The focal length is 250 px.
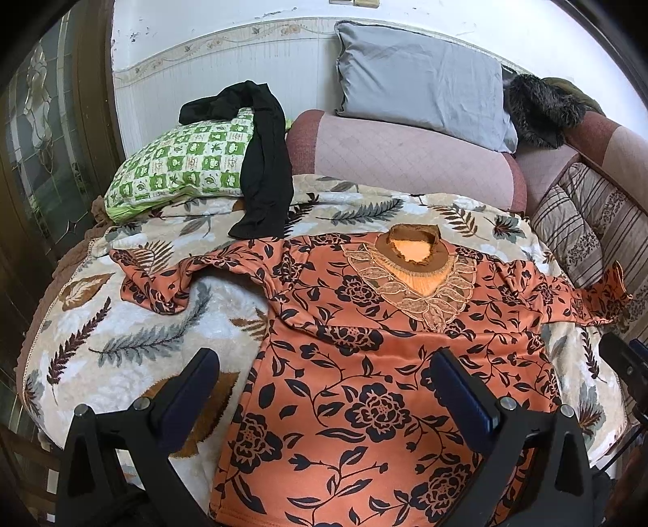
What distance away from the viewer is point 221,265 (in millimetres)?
304

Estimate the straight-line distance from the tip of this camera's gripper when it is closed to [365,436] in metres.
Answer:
0.170

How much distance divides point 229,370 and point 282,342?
7.8cm

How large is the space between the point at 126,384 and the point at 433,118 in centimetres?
94.8

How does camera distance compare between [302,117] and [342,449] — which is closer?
[342,449]

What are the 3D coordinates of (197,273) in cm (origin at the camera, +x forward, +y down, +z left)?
(35.1, -0.6, 19.3)

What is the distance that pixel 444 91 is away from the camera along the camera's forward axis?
0.541m

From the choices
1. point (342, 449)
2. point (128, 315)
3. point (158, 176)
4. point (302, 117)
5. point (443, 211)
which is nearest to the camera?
point (342, 449)

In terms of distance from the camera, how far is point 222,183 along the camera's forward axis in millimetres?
502

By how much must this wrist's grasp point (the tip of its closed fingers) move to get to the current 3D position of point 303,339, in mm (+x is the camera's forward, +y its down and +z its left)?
(188, 46, 25)

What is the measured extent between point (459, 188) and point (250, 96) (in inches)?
26.00

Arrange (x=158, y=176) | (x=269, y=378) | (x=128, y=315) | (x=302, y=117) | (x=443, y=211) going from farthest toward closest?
(x=302, y=117) → (x=443, y=211) → (x=158, y=176) → (x=128, y=315) → (x=269, y=378)

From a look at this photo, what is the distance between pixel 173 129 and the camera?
1.691ft

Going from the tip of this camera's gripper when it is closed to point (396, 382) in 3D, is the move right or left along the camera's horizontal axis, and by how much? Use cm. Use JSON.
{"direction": "right", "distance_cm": 9.0}

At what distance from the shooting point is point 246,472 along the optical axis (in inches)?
7.33

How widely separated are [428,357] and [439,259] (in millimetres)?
227

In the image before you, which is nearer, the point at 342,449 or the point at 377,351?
the point at 342,449

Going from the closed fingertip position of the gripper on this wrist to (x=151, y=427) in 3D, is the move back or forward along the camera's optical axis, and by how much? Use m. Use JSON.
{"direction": "back", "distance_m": 0.075}

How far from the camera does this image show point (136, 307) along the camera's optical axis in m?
0.336

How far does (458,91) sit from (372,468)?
3.069ft

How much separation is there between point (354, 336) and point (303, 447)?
14.8 centimetres

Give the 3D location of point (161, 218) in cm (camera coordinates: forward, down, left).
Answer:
(52.2, -15.0, 40.7)

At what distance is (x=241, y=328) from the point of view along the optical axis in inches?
12.94

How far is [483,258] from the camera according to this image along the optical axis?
1.499 ft

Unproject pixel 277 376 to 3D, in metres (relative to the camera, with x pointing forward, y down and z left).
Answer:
(0.275, 0.117, 0.054)

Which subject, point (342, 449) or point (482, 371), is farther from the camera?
point (482, 371)

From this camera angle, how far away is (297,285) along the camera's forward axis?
15.19 inches
